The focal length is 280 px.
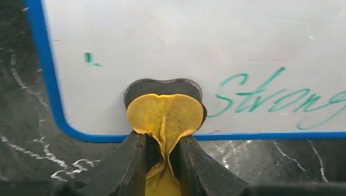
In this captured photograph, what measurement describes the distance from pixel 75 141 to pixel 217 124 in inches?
3.19

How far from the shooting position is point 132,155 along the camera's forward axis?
10.2cm

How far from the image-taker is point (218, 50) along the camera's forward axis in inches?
4.69

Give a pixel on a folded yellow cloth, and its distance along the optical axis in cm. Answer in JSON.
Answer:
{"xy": [165, 113], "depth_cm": 12.4}

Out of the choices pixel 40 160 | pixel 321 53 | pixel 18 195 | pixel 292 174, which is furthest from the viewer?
pixel 292 174

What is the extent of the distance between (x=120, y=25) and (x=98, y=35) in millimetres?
10

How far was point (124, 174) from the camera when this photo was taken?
0.084 m

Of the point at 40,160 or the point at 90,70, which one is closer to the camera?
the point at 90,70

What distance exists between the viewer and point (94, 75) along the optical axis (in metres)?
0.123

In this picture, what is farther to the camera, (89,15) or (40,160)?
(40,160)

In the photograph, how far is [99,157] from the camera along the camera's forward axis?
0.158 meters

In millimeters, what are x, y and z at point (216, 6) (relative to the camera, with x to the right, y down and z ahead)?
(16, -35, 106)

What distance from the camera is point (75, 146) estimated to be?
15.6cm

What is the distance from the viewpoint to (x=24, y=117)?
15.4 cm

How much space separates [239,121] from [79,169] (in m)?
0.093

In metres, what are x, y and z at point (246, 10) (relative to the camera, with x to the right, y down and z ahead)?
(0.028, -0.034, 0.108)

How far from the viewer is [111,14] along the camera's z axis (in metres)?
0.104

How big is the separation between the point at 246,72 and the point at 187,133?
3.9cm
